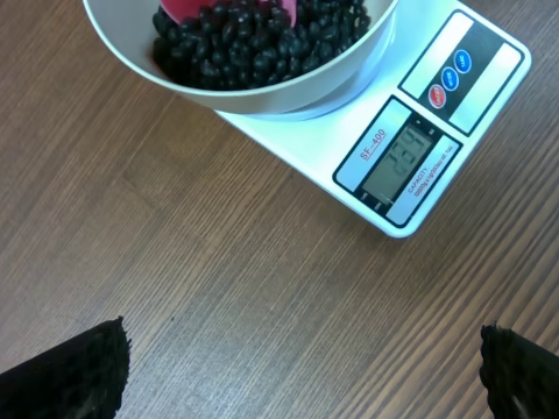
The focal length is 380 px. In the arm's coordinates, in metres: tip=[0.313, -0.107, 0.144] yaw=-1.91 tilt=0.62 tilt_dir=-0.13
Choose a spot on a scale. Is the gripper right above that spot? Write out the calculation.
Scale: pixel (380, 141)
Spot straight below the gripper: (346, 297)
Offset right in the picture ~ 0.023 m
Offset up in the picture ~ 0.098 m
Picture right, in the arm's axes = (cos(yaw), sin(yaw)) = (cos(-1.91), sin(-1.91)) = (-0.333, -0.943)
Picture up, in the arm's axes = (-sin(yaw), cos(yaw)) = (0.943, -0.333)
Move = offset right * picture right + offset up * picture up = 0.023 * (-0.333, -0.943) + 0.098 * (0.943, -0.333) = (0.085, -0.054) m
Goal = tip + move = (0.313, -0.107) + (0.085, -0.054) = (0.398, -0.161) m
Distance to move = sqrt(0.085**2 + (-0.054)**2) = 0.101 m
Lined up (within 0.02 m)? 0.101 >= 0.02, so no
